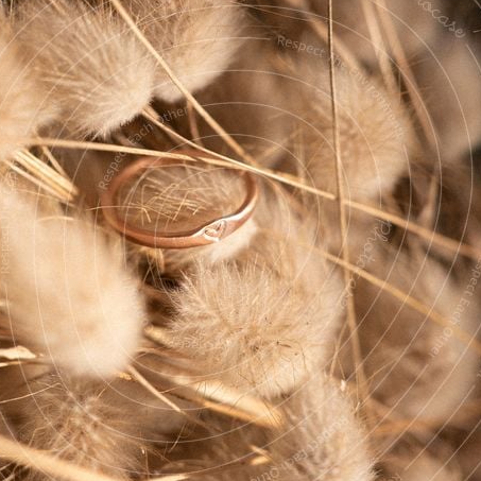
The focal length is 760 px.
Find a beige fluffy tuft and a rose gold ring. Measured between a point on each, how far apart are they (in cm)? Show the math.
Beige fluffy tuft: at (40, 273), depth ≈ 9.3 cm
Rose gold ring: at (183, 237), depth ≈ 9.2 cm
Offset in the image plane ≈ 1.8 cm
Depth offset = 9.3 - 9.2 = 0.1 cm
Total distance = √(offset in the image plane² + depth offset²) = √(1.8² + 0.1²) = 1.8 cm
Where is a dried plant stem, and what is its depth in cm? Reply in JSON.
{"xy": [39, 458], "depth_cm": 9.4}
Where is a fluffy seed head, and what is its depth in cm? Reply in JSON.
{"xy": [261, 313], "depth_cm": 9.3}
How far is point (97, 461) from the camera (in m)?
0.095
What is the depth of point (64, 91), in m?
0.092
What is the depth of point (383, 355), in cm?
9.8
